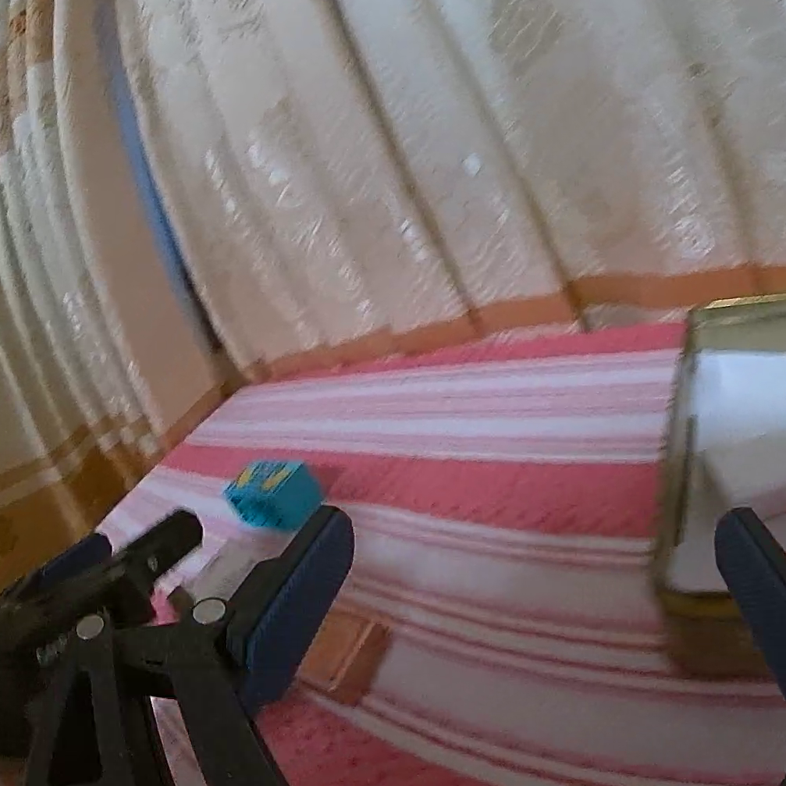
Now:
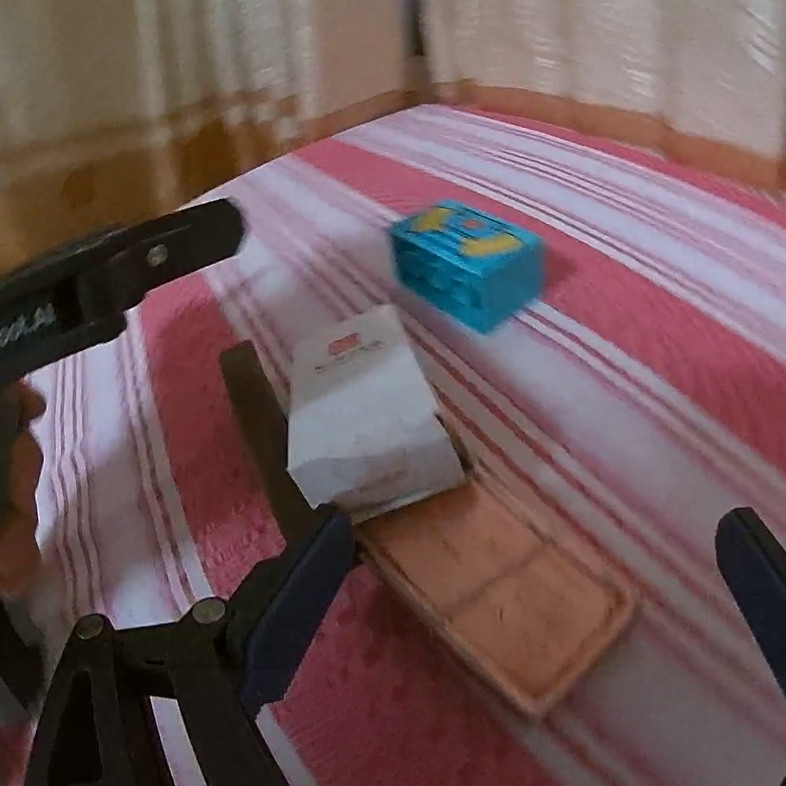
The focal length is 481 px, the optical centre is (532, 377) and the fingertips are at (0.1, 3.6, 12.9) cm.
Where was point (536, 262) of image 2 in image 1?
[306, 476]
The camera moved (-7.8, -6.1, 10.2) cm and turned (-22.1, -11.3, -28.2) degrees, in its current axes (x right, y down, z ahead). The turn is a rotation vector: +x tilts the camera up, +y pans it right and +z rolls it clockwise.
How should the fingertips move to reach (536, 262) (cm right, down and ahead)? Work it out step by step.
Match in image 1: (306, 476)
Lens distortion: too large to triangulate
Depth by eye ≈ 20.1 cm
Right of the camera = (x − centre x) × depth / focal length = (536 − 532) × 20.1 / 481 = 0.2 cm
Down from the camera = (y − centre y) × depth / focal length = (262 − 377) × 20.1 / 481 = -4.8 cm
From the fingertips = (right, down, depth) − fingertips = (0.2, -4.8, 20.1) − (0.1, 3.6, 12.9) = (0.1, -8.4, 7.2) cm
Is that point where the fingertips would close? no
